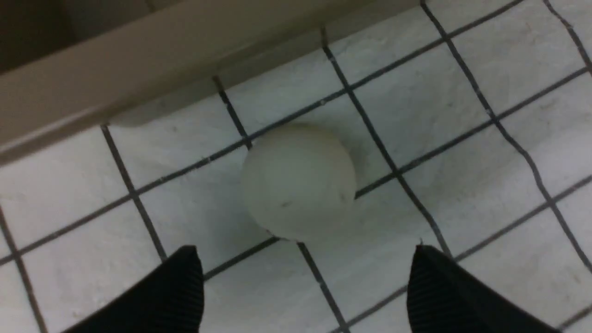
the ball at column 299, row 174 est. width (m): 0.04
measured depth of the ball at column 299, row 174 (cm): 13
